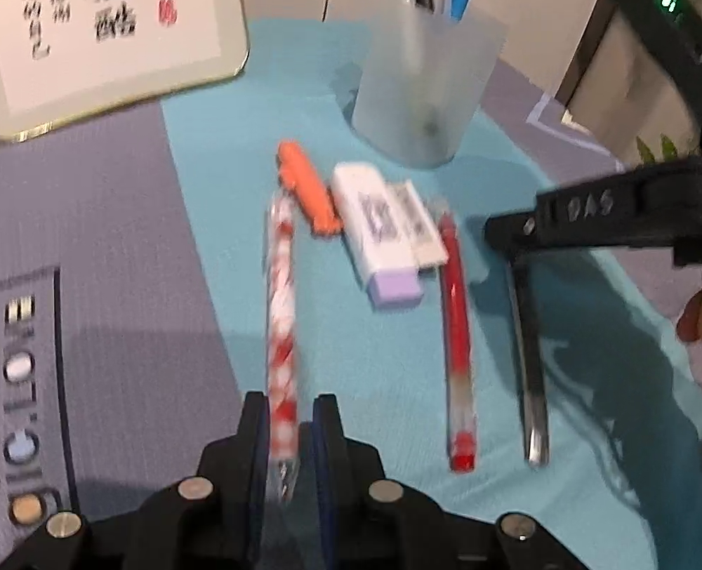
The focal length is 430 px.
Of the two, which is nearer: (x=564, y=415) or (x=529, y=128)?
(x=564, y=415)

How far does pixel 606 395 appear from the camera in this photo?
0.581ft

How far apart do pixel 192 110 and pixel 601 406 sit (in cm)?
28.3

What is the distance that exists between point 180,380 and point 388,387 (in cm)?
7.5

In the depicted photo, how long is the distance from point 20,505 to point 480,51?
0.282m

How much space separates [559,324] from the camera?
0.199 metres

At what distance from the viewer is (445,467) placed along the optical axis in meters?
0.140

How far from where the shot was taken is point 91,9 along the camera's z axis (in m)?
0.189

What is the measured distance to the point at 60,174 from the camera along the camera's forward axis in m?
0.185

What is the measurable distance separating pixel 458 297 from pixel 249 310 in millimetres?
89

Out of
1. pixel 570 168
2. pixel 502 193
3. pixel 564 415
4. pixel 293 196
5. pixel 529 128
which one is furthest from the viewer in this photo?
pixel 529 128

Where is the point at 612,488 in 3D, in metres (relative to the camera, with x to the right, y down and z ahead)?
(0.117, 0.085, 0.146)

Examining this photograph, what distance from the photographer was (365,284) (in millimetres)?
179

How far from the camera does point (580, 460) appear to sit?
0.500ft

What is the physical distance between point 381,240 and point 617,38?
90.8 cm

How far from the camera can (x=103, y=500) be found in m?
0.104

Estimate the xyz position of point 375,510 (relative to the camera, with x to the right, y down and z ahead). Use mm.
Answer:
(5, 41, 71)

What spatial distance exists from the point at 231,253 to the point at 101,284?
2.25 inches

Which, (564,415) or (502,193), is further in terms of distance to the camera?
(502,193)

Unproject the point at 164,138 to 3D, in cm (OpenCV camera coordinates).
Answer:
(-10.4, -8.5, 22.0)

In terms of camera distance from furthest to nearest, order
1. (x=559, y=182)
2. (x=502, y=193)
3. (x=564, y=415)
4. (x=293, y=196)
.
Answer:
1. (x=559, y=182)
2. (x=502, y=193)
3. (x=293, y=196)
4. (x=564, y=415)

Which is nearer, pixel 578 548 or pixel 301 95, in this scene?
pixel 578 548

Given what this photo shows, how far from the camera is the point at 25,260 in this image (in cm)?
14.9
